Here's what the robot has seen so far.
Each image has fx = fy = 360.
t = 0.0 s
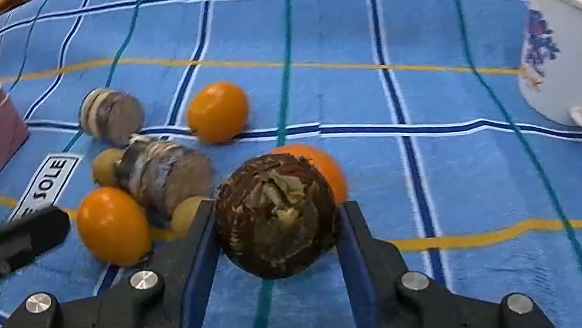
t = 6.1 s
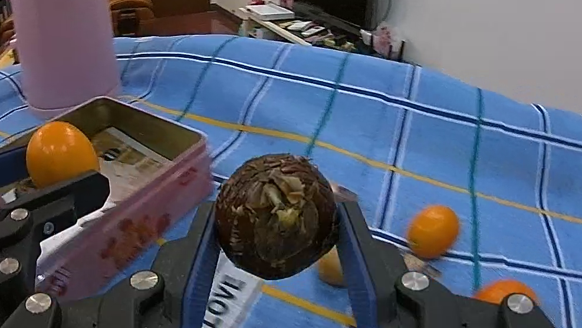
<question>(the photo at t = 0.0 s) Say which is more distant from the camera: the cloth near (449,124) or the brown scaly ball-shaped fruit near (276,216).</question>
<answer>The cloth</answer>
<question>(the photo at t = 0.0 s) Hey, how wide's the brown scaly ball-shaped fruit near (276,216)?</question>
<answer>About 1.5 inches</answer>
